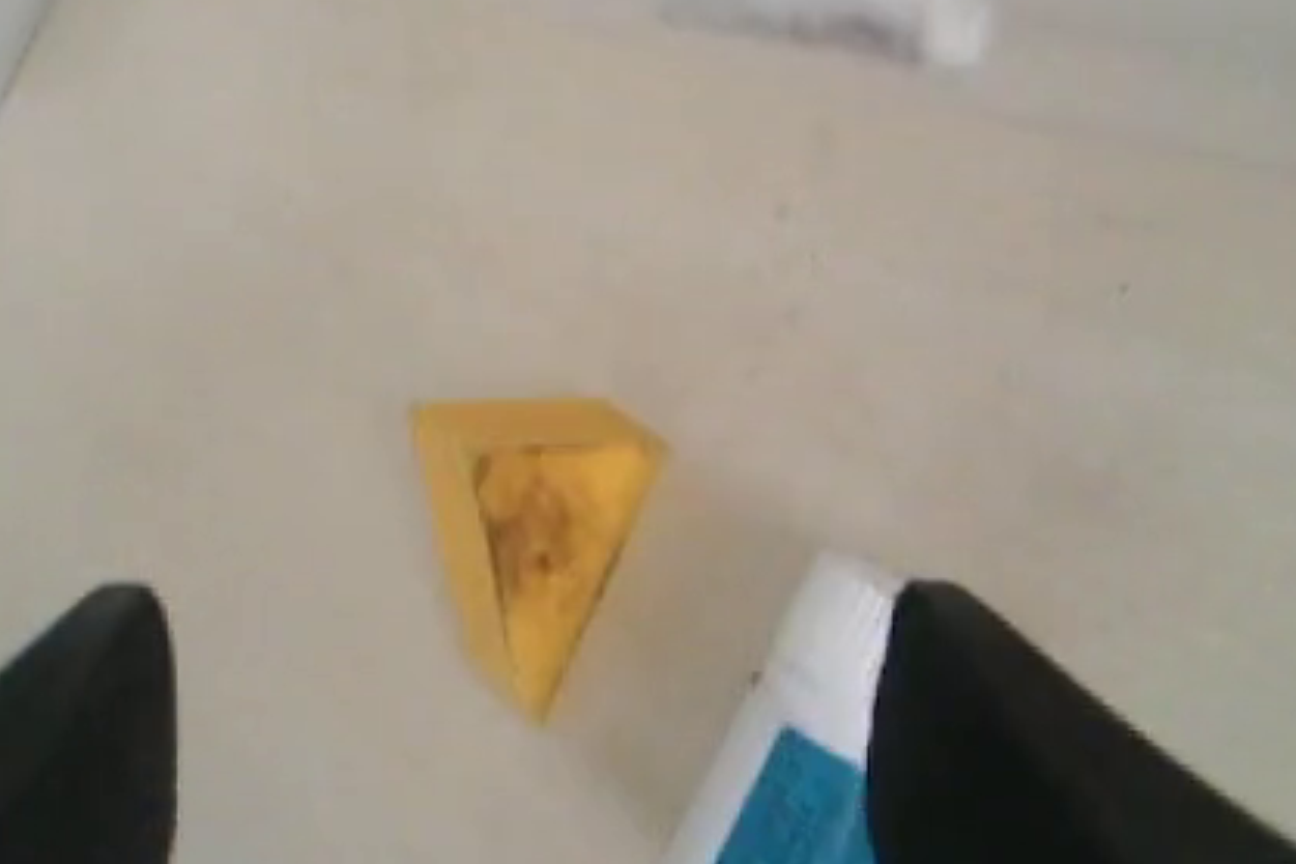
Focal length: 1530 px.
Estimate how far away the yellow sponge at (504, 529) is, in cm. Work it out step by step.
Actual size ≈ 4.5 cm
Opposite edges: (429, 495), (607, 576)
Size in the image = √((607 − 429)² + (576 − 495)²) = 196 px
Distance from the camera = focal length × actual size ÷ size in the image = 1530 × 4.5 ÷ 196 = 35.1 cm
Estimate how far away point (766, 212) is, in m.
0.348
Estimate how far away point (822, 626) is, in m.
0.250
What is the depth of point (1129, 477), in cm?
25.0
